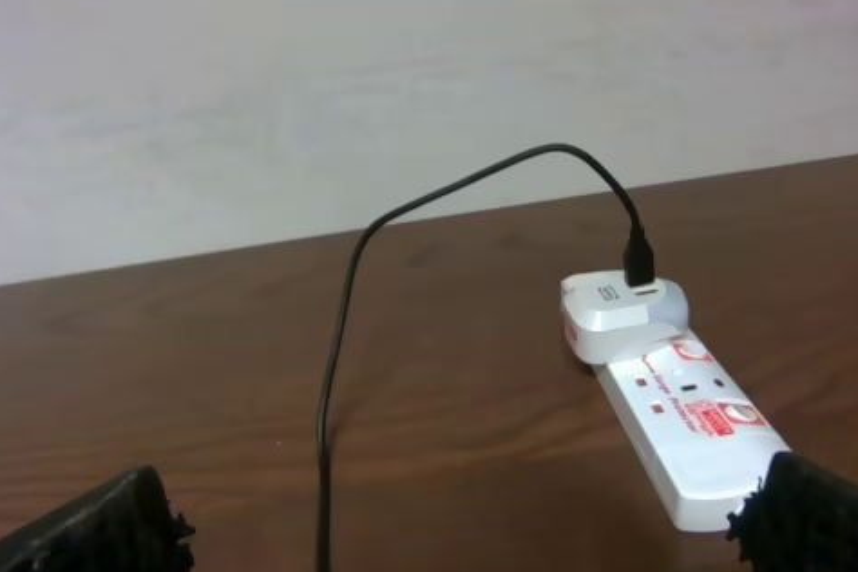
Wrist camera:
* **fingertip-to-socket at [692, 413] lateral offset:** Right: 12 centimetres.
